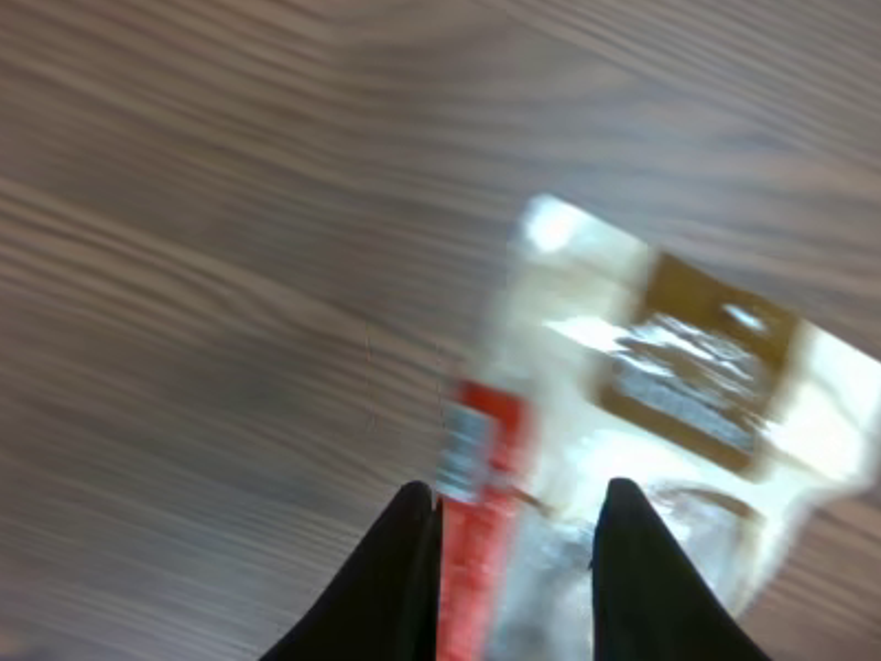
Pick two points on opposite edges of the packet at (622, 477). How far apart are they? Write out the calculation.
Physical size ~ 14.5 cm
Opposite edges: (451, 411), (789, 542)
Apparent size = sqrt((789 - 451)**2 + (542 - 411)**2) = 362 px
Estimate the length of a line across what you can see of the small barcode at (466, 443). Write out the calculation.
Physical size ~ 3.2 cm
Opposite edges: (457, 498), (472, 411)
Apparent size = sqrt((472 - 457)**2 + (498 - 411)**2) = 88 px
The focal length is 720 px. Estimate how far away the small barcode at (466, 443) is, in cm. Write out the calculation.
Depth = focal length * physical size / apparent size = 720 * 3.2 / 88 = 26.2 cm
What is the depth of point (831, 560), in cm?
29.2
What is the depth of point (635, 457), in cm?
25.3
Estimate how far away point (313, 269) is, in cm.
26.8
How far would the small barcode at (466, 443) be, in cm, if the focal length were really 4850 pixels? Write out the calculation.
Depth = focal length * physical size / apparent size = 4850 * 3.2 / 88 = 176.4 cm
